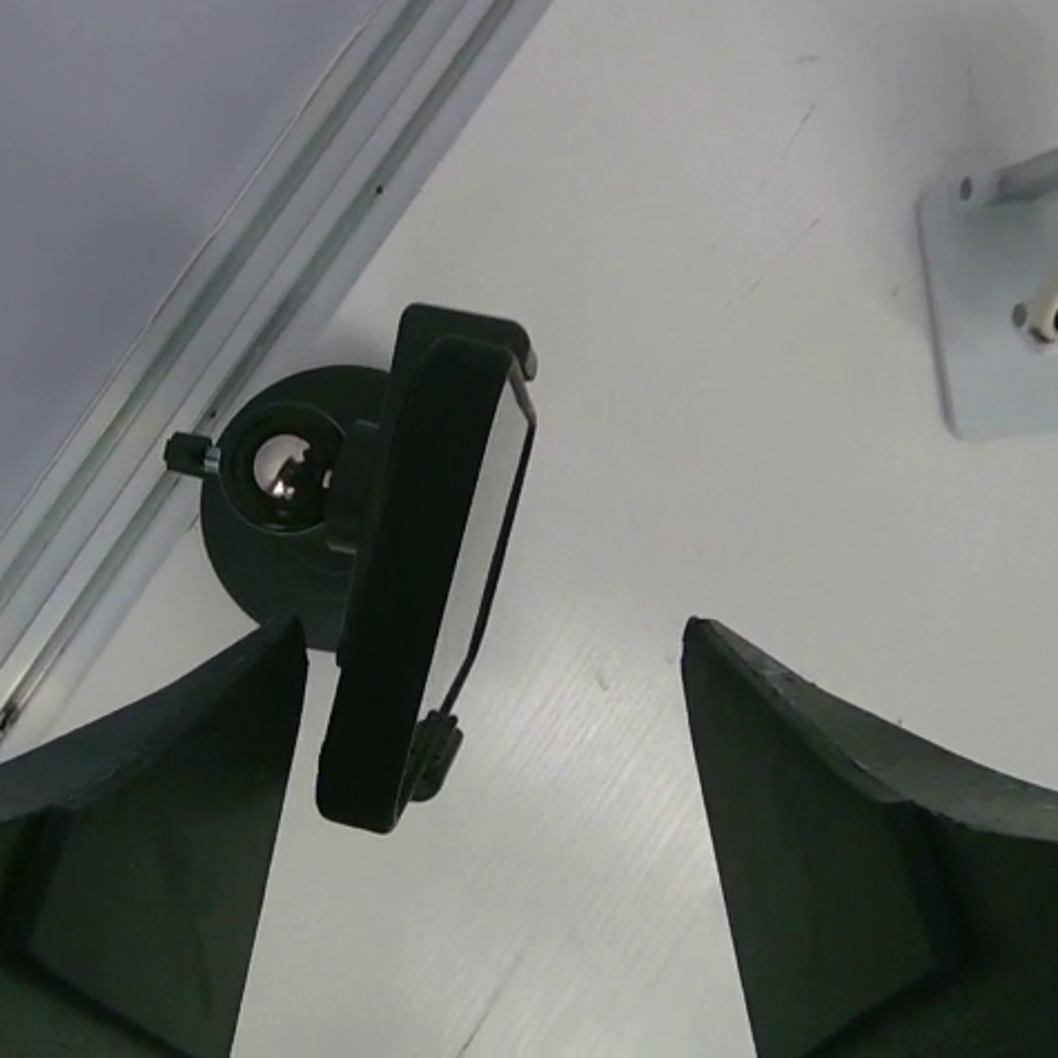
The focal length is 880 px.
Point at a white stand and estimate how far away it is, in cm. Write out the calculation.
Position in the image: (994, 228)
Edges: (1011, 168), (1043, 433)
Size in the image = √((1043 - 1011)² + (433 - 168)²) = 267 px
Real size ≈ 11.0 cm
Depth = focal length · real size / size in the image = 880 · 11.0 / 267 = 36.3 cm
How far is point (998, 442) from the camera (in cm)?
37.4
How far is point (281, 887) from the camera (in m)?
0.35
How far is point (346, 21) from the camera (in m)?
0.38
